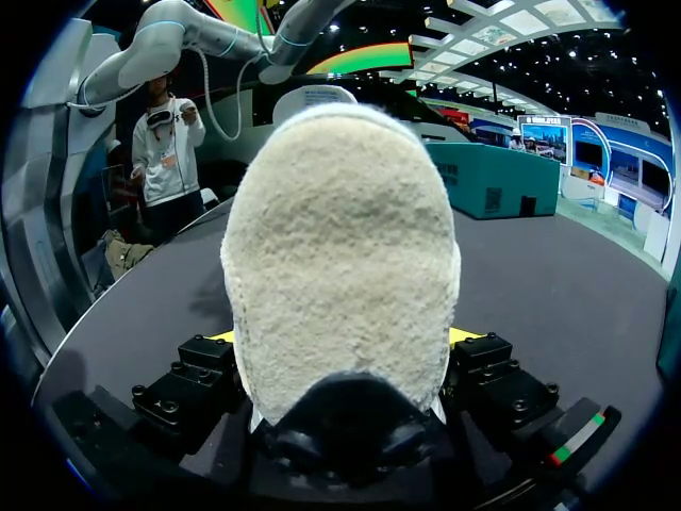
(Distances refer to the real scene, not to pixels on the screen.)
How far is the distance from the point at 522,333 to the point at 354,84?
9.027 ft

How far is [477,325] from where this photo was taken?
5.54 inches

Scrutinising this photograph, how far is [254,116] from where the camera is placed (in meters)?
2.109

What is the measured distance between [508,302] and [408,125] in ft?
8.757

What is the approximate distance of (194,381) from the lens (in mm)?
52

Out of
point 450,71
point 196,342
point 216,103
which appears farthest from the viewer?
point 450,71

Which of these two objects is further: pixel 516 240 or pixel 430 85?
pixel 430 85

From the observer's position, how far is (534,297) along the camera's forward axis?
0.501 feet

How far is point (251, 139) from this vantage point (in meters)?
2.171

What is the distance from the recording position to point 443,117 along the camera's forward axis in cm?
233.1

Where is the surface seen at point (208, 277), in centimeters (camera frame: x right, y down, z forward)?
(-16.3, 3.8, 23.1)

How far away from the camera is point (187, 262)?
0.892ft

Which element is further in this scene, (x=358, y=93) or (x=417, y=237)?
(x=358, y=93)

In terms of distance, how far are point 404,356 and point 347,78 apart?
2794mm

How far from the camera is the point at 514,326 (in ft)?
0.426

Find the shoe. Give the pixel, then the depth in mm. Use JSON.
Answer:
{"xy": [341, 245], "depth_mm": 56}

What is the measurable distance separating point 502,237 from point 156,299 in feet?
1.537

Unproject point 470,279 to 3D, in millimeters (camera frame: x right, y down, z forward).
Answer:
(124, 34, 198)
